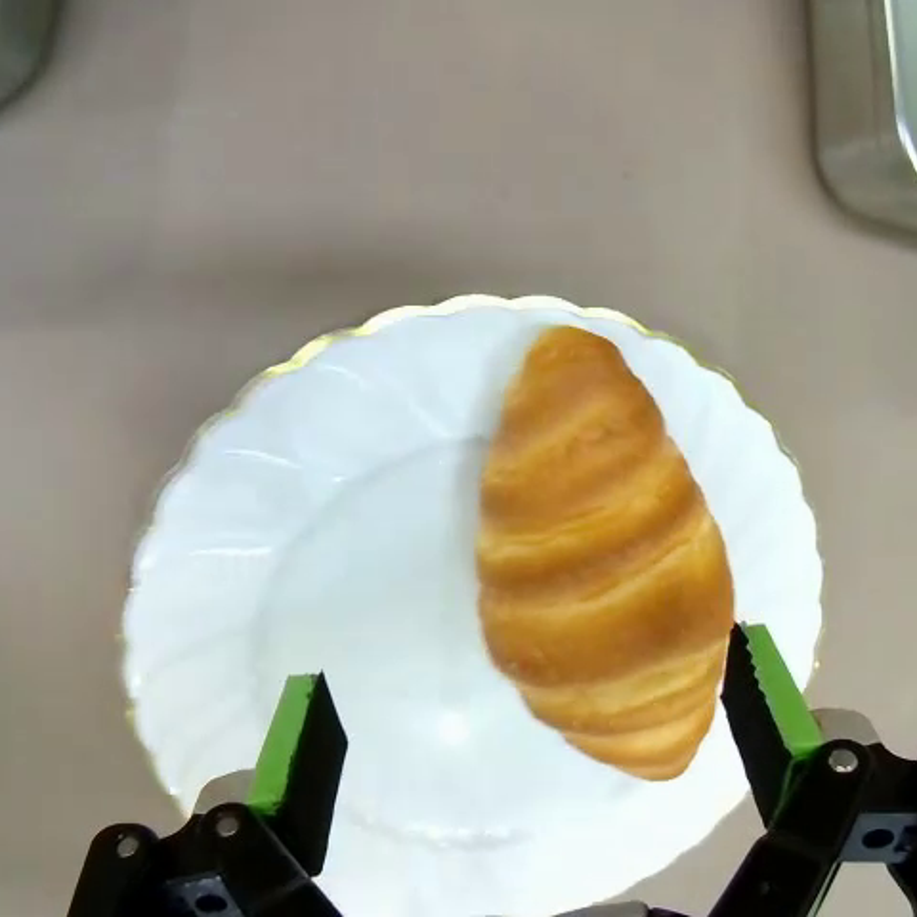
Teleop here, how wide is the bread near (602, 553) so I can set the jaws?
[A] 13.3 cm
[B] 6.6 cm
[B]
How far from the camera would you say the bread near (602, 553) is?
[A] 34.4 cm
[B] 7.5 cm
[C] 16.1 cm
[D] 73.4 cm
[C]
